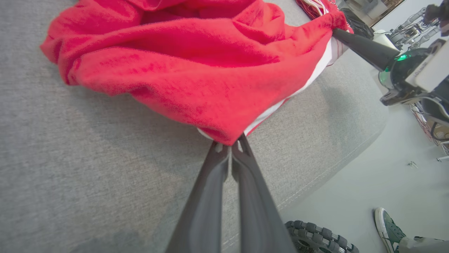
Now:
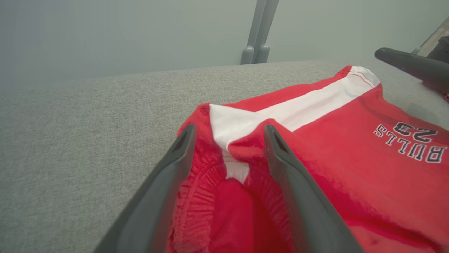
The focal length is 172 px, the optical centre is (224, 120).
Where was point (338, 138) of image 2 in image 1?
out of view
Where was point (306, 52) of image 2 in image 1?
out of view
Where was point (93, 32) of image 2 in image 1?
out of view
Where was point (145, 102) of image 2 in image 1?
out of view
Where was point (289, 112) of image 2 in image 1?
out of view
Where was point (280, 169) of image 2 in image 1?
on the gripper
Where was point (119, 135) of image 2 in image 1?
out of view
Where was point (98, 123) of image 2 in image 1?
out of view
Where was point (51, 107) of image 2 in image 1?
out of view
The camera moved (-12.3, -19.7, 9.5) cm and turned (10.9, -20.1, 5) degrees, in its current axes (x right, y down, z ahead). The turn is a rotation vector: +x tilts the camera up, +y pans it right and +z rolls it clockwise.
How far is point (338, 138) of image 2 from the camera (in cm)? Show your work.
Match in image 1: out of view, so can't triangulate
Depth ≈ 16.8 cm
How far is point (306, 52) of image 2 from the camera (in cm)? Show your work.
Match in image 1: out of view, so can't triangulate
Depth ≈ 66.3 cm
